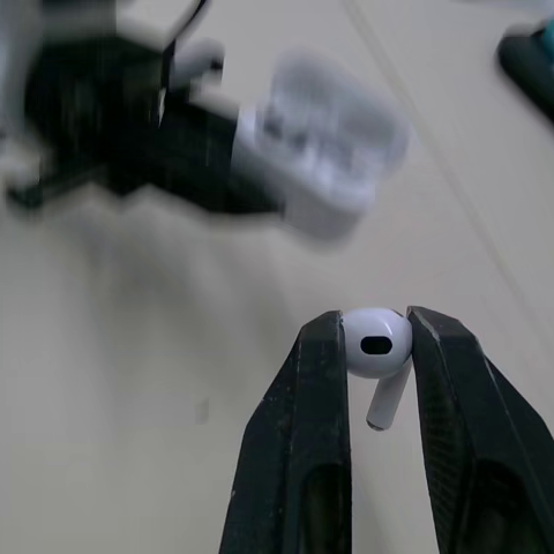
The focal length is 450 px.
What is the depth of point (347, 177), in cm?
14.5
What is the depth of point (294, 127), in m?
0.14
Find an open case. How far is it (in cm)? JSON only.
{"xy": [326, 136], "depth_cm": 14.7}
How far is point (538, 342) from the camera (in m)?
0.33
